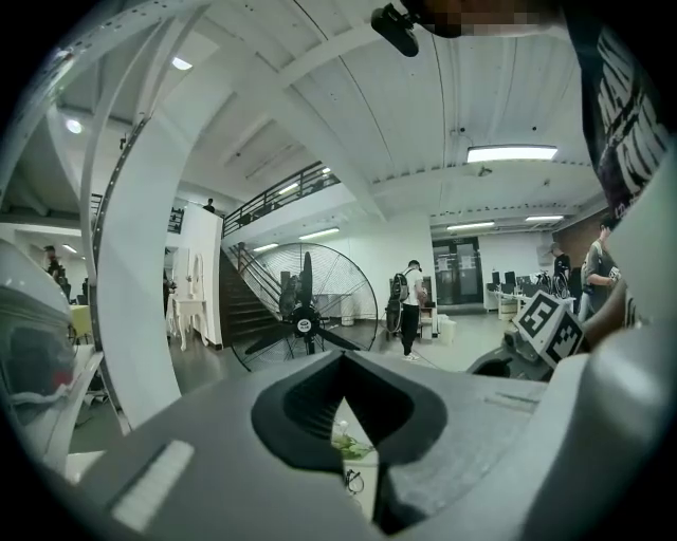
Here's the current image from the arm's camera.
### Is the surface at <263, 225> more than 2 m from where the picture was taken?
yes

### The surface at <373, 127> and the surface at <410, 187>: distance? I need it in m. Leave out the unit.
1.17

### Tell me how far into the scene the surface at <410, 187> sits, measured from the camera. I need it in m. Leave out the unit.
2.23

